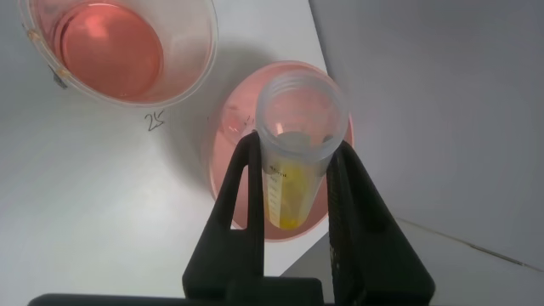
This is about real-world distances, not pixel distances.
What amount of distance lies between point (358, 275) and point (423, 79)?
0.239m

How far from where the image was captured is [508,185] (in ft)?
0.790

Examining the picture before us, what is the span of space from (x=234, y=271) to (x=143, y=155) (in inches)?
7.43

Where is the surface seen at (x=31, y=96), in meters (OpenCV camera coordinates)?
(-0.160, -0.040, 0.183)

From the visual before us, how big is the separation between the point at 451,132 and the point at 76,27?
31.9 cm

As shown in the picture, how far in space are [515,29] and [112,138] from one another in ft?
0.985

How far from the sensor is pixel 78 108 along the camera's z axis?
19.9 centimetres

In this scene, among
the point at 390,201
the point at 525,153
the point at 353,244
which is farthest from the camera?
the point at 390,201

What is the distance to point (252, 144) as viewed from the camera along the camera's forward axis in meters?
0.118

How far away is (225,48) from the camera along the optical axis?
0.258 m

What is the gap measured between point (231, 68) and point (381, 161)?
0.215 m

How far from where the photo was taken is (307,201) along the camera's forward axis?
141 millimetres

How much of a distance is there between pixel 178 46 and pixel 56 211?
15.9 cm

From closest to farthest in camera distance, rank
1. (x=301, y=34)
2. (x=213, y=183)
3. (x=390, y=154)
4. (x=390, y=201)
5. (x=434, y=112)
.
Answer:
(x=213, y=183) < (x=434, y=112) < (x=301, y=34) < (x=390, y=154) < (x=390, y=201)

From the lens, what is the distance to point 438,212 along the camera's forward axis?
1.039 feet

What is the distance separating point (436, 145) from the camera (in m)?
0.276

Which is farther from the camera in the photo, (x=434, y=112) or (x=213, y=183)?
(x=434, y=112)

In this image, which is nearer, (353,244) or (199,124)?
(353,244)

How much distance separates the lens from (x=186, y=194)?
257 millimetres

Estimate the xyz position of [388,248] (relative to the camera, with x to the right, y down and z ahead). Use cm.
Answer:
(3.2, 2.5, 7.4)

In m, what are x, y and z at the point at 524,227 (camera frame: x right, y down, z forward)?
(0.232, 0.065, 0.248)

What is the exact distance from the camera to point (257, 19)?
0.272m

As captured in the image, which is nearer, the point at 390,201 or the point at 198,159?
the point at 198,159
